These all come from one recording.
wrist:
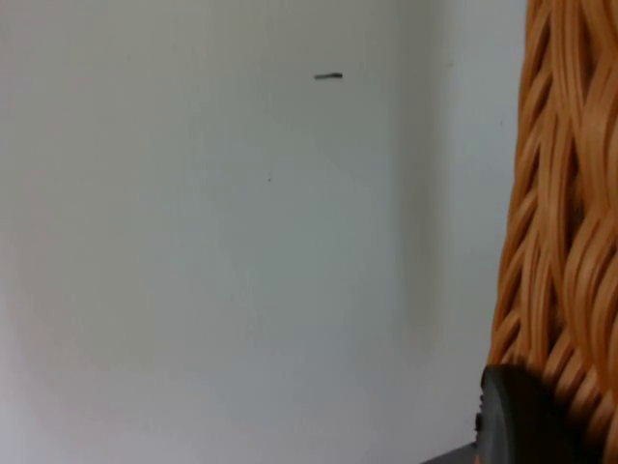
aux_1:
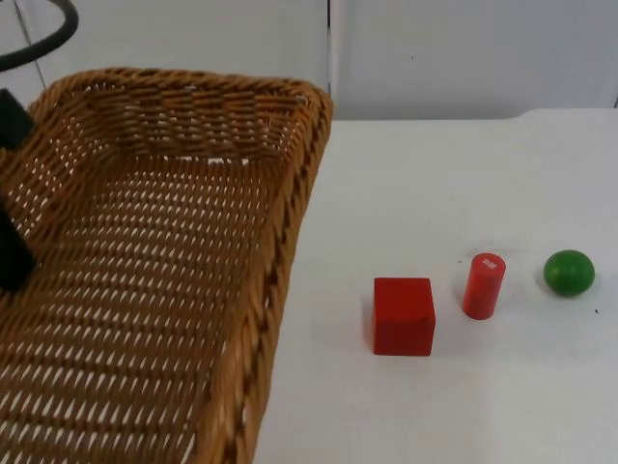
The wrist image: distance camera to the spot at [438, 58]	30cm
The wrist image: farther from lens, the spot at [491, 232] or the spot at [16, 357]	The spot at [491, 232]
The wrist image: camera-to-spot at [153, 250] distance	27cm
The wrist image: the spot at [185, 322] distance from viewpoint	28cm
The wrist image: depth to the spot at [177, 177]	26cm
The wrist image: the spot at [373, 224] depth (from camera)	31cm
